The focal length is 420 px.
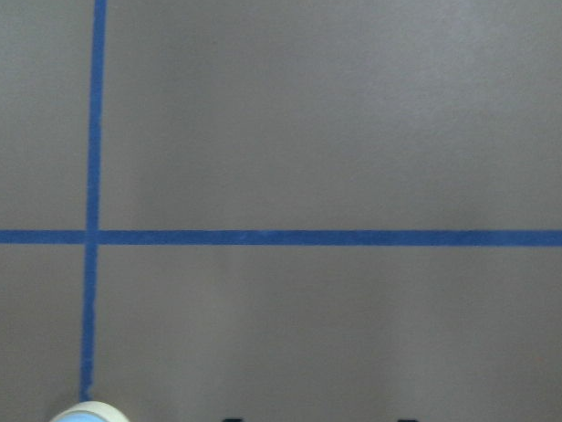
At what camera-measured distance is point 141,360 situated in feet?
0.946

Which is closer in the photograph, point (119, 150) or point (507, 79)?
point (507, 79)

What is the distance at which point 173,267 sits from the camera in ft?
0.954

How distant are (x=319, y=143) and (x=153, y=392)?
201 mm

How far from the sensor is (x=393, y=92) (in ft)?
0.900

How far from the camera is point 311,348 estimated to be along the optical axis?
0.270m

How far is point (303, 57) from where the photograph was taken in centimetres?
28.6

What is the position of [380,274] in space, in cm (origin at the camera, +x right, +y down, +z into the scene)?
(6.3, 4.0, 26.7)

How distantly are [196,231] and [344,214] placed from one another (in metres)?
0.101

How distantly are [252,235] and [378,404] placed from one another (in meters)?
0.132

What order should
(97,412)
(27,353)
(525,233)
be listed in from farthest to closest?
1. (27,353)
2. (97,412)
3. (525,233)

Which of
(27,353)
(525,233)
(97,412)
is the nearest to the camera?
(525,233)

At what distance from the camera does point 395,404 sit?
0.259 metres

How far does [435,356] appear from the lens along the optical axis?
0.845ft

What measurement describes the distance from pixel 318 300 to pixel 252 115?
0.132m

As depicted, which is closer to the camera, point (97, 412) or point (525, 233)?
point (525, 233)

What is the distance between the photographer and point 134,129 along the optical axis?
0.302 metres

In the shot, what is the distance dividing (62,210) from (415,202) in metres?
0.248

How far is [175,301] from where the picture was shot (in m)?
0.288

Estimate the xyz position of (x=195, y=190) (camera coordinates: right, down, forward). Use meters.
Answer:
(-0.059, -0.014, 0.292)

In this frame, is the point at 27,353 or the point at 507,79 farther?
the point at 27,353

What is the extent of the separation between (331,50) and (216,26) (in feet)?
0.277

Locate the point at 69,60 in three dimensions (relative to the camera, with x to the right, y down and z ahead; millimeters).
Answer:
(-158, -113, 315)
